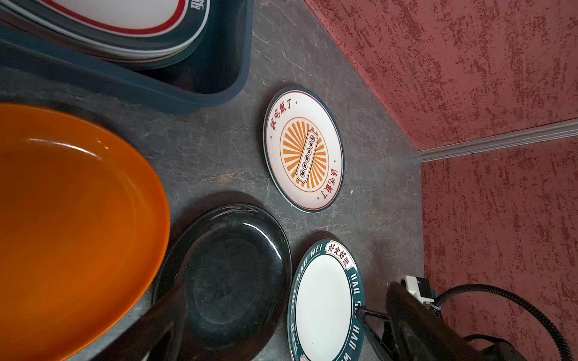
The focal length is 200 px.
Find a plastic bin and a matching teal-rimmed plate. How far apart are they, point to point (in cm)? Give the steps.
Plastic bin: pixel (159, 88), depth ≈ 12.9 cm
Matching teal-rimmed plate: pixel (302, 137), depth ≈ 32.1 cm
Gap in the image plane ≈ 10.5 cm
Depth gap = 32.1 - 12.9 = 19.2 cm
Total distance = √(gap in the image plane² + depth gap²) = √(10.5² + 19.2²) = 21.9 cm
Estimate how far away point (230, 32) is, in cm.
20.3
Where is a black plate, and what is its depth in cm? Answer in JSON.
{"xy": [229, 257], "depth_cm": 21.8}
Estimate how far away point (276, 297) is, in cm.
24.4
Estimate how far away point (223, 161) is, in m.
0.23
